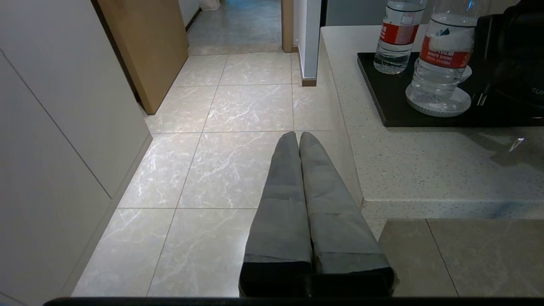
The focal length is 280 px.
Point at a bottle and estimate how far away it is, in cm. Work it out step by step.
Location: (397, 58)
Endpoints: (381, 29), (414, 39)
Size in pixels = √((414 − 381)² + (39 − 29)²) = 34 px
Actual size ≈ 6.2 cm
Depth = focal length × actual size ÷ size in pixels = 280 × 6.2 ÷ 34 = 51.1 cm
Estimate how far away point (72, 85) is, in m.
1.122
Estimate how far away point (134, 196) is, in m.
1.458
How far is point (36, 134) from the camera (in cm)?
95.4
